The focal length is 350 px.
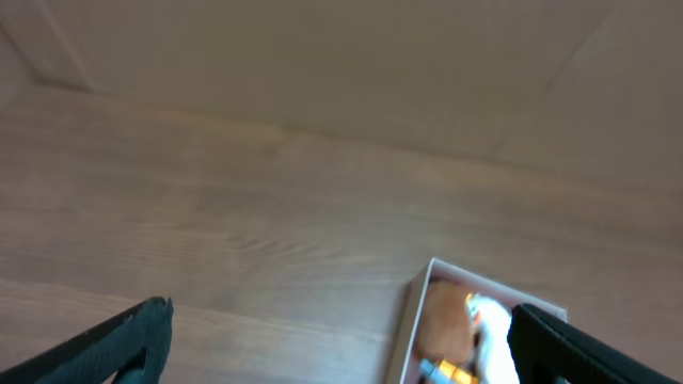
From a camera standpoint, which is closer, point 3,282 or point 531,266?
point 3,282

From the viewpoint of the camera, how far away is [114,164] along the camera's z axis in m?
0.59

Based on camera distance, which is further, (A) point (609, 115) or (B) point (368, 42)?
(A) point (609, 115)

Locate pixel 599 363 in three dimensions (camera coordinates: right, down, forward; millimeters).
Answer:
(47, 32, 64)

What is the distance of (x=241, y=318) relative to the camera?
1.592ft

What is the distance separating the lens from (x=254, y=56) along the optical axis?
0.56m

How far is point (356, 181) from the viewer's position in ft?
2.12

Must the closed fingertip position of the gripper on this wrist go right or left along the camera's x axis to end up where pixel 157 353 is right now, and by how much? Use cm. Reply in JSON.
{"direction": "left", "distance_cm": 4.7}

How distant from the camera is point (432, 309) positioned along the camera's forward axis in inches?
17.67

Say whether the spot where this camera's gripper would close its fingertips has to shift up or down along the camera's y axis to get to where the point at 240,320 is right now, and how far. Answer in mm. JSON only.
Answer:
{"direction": "down", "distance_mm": 144}

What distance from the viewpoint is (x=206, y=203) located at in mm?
575

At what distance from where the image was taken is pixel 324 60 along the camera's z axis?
1.820ft

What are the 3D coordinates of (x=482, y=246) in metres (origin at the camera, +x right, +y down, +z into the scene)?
(0.243, 0.094, 0.606)

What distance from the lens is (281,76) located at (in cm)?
58.9

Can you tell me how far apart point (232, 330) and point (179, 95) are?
0.44 m

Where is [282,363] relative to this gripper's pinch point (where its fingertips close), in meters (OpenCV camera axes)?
(-0.082, 0.194, 0.366)

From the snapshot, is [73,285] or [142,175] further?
[142,175]

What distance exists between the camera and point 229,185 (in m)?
0.60

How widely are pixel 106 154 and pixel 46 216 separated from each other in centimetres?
13.4

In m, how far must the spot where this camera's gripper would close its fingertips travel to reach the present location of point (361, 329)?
0.44

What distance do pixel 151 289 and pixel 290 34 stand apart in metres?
0.42

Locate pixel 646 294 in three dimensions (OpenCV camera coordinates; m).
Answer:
(0.527, 0.178, 0.599)

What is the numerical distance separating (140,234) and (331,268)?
0.981ft

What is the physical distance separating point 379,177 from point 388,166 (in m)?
0.04

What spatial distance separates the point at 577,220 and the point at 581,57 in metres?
0.32
